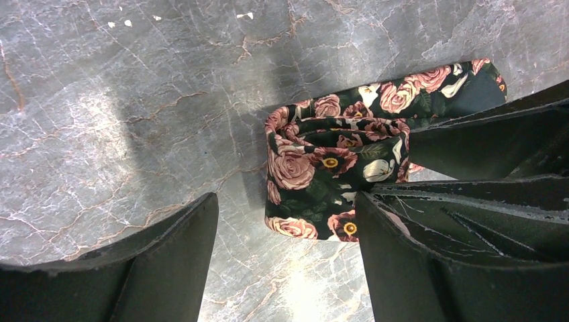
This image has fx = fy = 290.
axial distance tip to the cloth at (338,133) (metres) = 0.033
the cloth sideways correction (metres) = right 0.029
